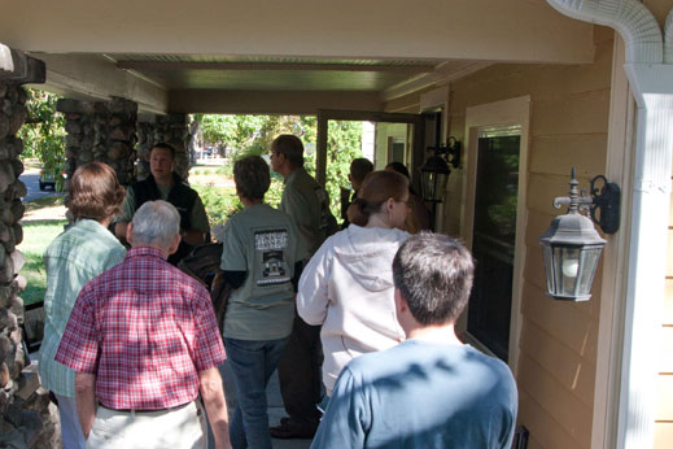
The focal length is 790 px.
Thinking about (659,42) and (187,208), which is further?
(187,208)

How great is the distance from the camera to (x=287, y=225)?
3915 mm

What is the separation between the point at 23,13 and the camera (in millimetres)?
3203

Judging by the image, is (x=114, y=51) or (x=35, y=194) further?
(x=35, y=194)

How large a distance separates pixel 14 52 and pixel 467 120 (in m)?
3.07

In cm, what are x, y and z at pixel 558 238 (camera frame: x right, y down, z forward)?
(74, 5, 270)

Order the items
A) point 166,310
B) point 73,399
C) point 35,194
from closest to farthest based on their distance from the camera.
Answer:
point 166,310, point 73,399, point 35,194

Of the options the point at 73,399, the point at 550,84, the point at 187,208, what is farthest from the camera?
the point at 187,208

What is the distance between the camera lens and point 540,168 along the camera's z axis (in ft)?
12.4

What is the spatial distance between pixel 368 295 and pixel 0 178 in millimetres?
1630

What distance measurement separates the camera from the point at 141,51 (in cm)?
329

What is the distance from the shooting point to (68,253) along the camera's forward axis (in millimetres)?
3077

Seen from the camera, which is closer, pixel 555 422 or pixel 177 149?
pixel 555 422

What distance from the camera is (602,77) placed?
314 cm

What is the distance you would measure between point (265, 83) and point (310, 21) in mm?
4694

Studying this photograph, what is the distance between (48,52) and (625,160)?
2330mm

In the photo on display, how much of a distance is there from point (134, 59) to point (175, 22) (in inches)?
94.0

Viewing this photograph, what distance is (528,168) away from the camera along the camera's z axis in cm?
393

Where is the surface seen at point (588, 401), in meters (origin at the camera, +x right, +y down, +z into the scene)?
(0.96, 0.68, 3.08)

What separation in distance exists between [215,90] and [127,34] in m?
5.76

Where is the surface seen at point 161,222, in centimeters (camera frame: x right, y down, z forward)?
(-60, -1, 268)

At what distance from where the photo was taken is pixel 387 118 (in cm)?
637

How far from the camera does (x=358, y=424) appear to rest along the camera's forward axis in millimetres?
1824
